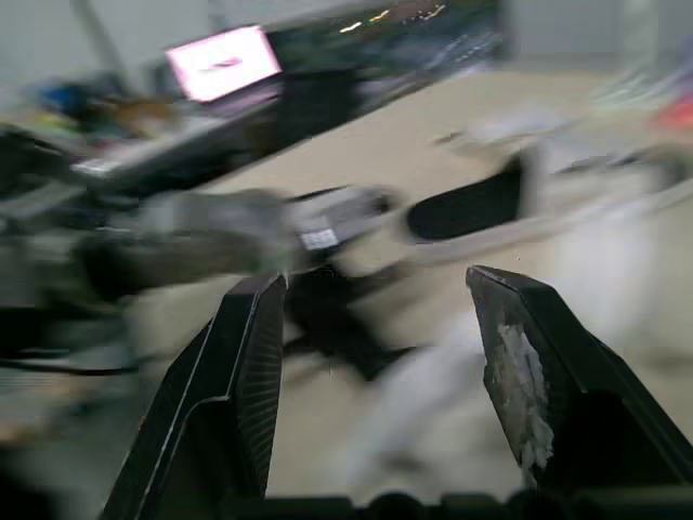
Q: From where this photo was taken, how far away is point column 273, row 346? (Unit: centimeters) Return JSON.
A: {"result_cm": 8.1}
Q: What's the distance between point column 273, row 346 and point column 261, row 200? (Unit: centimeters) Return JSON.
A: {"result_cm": 22.1}
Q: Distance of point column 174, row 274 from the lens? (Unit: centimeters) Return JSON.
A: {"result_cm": 28.2}
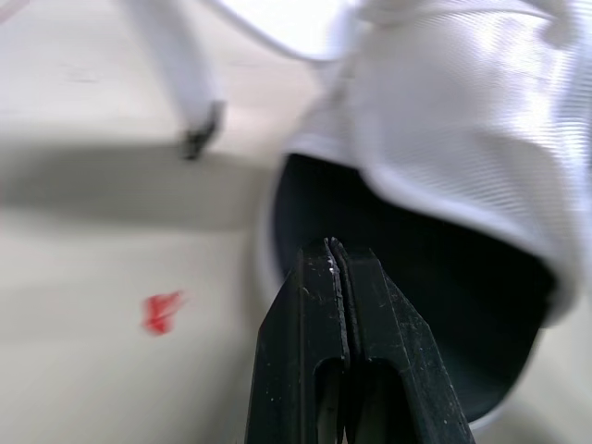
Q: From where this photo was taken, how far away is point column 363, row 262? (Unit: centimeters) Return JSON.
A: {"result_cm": 7.3}
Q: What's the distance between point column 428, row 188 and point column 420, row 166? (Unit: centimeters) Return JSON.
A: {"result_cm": 0.6}
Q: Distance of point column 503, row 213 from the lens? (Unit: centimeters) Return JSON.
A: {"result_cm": 7.9}
